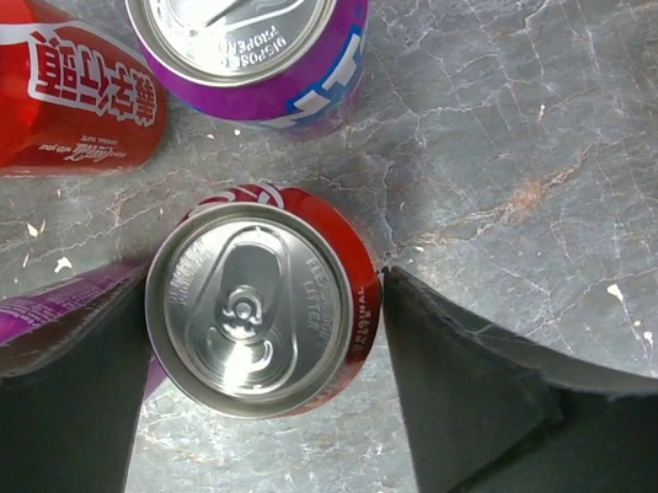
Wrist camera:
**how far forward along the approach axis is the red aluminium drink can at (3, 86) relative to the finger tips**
around 1.3 inches

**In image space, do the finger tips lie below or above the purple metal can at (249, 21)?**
below

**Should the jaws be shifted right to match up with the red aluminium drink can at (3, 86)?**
no

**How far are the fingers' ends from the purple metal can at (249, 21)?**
around 3.0 inches

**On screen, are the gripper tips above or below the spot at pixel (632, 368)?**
above

